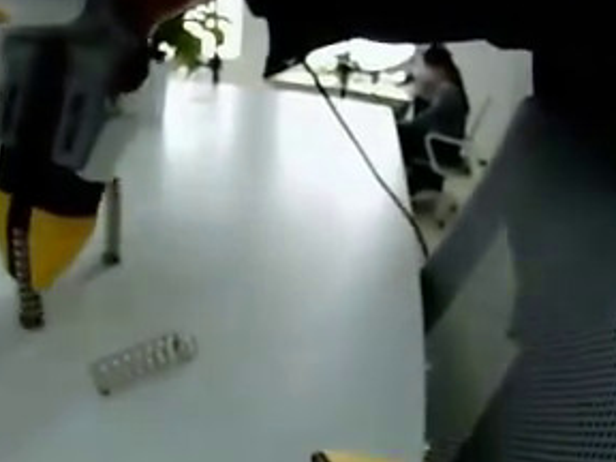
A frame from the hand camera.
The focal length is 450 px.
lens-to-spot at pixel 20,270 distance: 19.1 cm
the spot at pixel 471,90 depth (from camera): 402.7 cm
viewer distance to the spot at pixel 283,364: 22.3 cm
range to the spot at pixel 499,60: 394.0 cm
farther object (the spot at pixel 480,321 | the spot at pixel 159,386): the spot at pixel 480,321
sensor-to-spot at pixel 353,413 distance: 19.8 cm
